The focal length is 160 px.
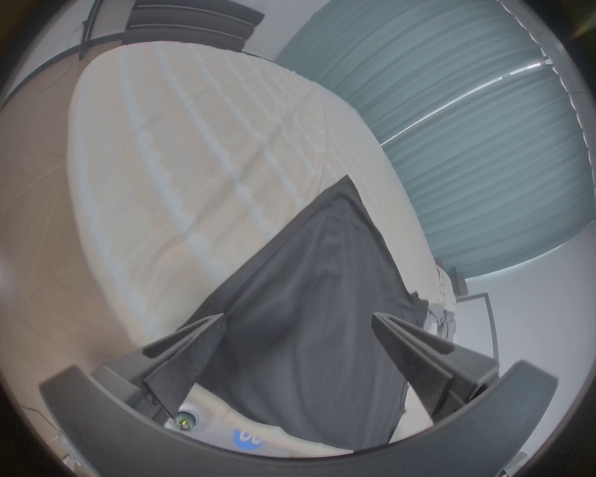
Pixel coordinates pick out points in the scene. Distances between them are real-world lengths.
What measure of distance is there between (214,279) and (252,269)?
0.126 ft

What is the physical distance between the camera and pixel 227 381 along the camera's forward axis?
109 mm

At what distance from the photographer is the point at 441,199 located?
3.787ft

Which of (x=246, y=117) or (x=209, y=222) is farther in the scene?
(x=246, y=117)

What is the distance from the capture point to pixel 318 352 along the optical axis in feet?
0.58

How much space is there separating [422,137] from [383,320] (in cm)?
166.6

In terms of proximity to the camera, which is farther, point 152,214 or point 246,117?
point 246,117

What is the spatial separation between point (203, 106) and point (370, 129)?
1.58 metres

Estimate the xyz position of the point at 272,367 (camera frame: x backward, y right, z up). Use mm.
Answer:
(-138, -25, -133)

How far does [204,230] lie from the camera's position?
5.52 inches

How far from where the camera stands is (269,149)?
0.23 m

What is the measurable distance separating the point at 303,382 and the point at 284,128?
1.324ft

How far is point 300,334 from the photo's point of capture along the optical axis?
0.559ft

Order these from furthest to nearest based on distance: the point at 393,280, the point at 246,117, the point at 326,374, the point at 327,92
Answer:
the point at 327,92
the point at 393,280
the point at 246,117
the point at 326,374

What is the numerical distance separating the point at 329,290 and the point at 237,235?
0.468 ft

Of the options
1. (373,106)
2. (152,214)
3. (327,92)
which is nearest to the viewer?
(152,214)

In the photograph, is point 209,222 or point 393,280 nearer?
point 209,222

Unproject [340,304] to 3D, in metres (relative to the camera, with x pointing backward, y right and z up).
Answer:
(-0.223, 0.064, -0.096)

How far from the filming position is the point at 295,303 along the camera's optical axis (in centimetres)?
17.8

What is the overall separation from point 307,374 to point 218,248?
17.8 centimetres

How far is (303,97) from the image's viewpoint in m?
0.40

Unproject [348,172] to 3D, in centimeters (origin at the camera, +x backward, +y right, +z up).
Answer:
(-39.0, 13.2, 17.2)

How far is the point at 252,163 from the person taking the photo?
0.20m
